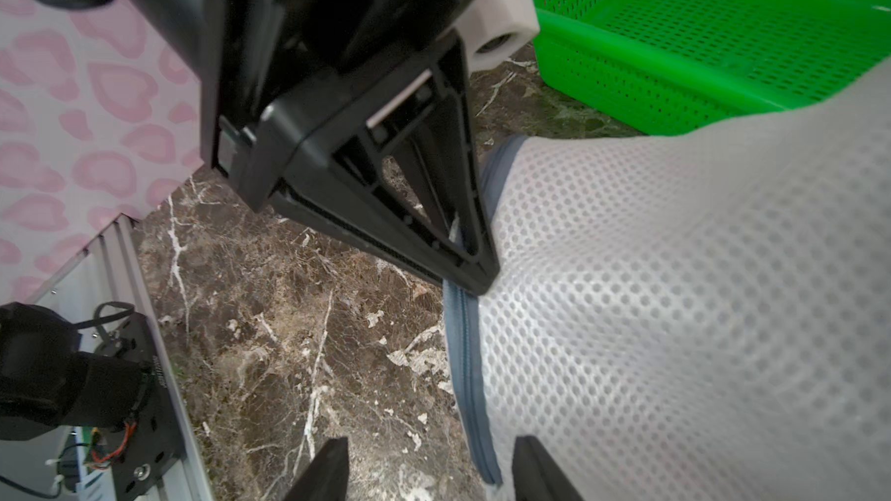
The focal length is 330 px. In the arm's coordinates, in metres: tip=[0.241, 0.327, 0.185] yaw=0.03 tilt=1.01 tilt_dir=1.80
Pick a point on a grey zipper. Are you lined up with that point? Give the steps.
Grey zipper: at (467, 382)
Spot straight below the gripper: (499, 467)
Offset right in the image ≈ 0.008 m (measured parallel to the ground, though from here the point appears left of the landing spot)
Offset up in the image ≈ 0.025 m
Image right, in the arm's axes = (cos(yaw), sin(yaw)) = (cos(0.03), sin(0.03)) = (1.000, 0.030)
Image up, in the arm's axes = (-sin(yaw), cos(yaw)) = (-0.030, 1.000)
Move = offset right · image right + offset up · image up = 0.008 · (1.000, 0.030) + 0.025 · (-0.030, 1.000) = (0.007, 0.025) m
Goal = tip + move = (0.241, 0.327) + (0.007, 0.025) = (0.248, 0.352) m
Distance to move = √(0.007² + 0.025²) = 0.026 m
Lined up (within 0.02 m)? 0.026 ≥ 0.02, so no
